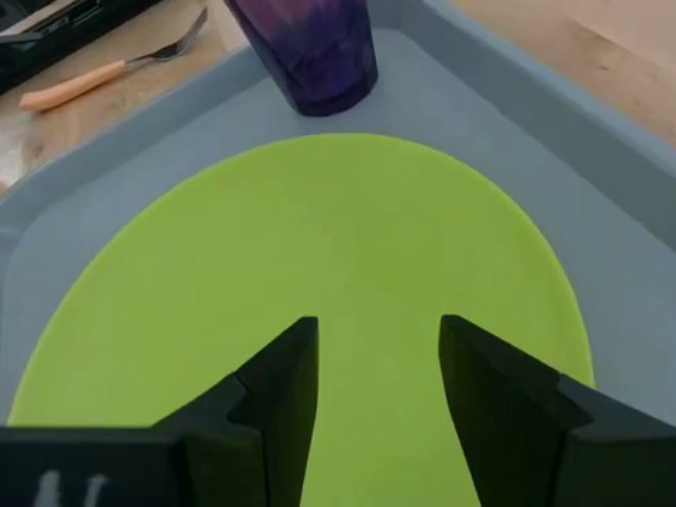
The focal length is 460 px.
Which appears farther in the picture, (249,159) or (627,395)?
(249,159)

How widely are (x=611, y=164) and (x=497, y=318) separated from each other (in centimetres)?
8.3

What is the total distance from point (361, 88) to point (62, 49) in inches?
14.98

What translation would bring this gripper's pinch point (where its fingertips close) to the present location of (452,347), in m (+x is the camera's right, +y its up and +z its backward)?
(0.015, 0.000, 0.014)

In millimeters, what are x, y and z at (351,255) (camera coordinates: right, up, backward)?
(6, -1, -220)

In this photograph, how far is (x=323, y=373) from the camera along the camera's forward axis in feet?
0.631

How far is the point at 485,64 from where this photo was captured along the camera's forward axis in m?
0.244

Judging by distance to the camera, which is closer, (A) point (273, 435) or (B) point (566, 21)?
(A) point (273, 435)

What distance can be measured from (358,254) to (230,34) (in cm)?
27.4

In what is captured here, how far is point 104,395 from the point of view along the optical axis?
0.720 feet

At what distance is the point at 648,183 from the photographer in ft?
0.583

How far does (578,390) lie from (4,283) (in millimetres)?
344

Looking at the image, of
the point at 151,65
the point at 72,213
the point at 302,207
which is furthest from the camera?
the point at 151,65

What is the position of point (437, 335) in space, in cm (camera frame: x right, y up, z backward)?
(4.0, -3.3, -18.4)

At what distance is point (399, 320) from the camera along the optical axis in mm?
193

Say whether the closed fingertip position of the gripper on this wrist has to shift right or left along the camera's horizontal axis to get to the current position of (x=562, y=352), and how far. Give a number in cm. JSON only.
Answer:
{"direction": "right", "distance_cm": 6.6}

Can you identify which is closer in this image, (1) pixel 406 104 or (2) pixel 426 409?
(2) pixel 426 409

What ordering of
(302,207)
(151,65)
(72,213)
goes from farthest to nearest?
(151,65)
(72,213)
(302,207)

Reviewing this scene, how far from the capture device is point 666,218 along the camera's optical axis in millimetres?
174

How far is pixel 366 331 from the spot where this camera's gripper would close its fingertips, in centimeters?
8.9

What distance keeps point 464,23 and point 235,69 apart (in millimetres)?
159

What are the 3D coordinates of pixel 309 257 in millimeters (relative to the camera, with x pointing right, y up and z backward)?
(-15, -2, -229)

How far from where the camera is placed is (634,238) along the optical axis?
18.2cm

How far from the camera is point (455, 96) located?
25.9 centimetres

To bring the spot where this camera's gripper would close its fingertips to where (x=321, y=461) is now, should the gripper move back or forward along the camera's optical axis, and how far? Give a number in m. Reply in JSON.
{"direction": "forward", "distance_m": 0.063}

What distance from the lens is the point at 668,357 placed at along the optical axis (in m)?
0.156

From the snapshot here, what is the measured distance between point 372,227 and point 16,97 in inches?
17.96
